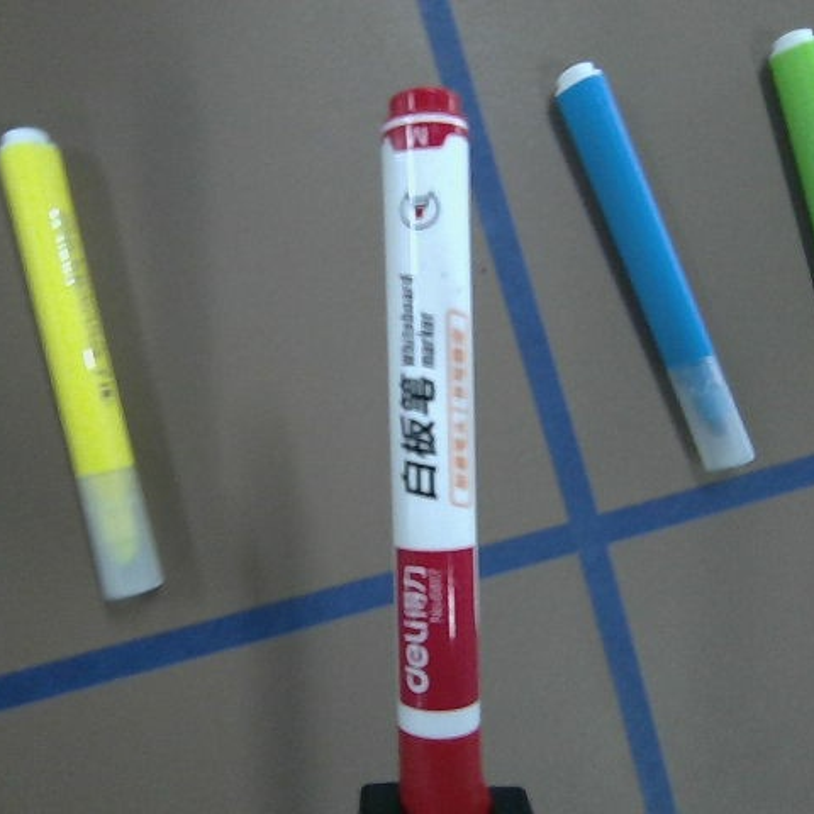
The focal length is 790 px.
**Question:** Order the yellow marker at 31,160 and the red pen at 426,134 by distance to the camera: which is closest? Return JSON.
**Answer:** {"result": "red pen"}

**Question:** Along whichever side is longest, how long is the yellow marker at 31,160? (Unit: centimetres) Round it. Return JSON.
**Answer:** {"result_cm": 13}

**Question:** Give me a length estimate for the blue pen at 584,94. (Unit: centimetres) Round it. Return JSON.
**Answer:** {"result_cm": 13}

**Question:** is the yellow marker at 31,160 thinner than 2.9 cm across
Return JSON.
**Answer:** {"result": true}

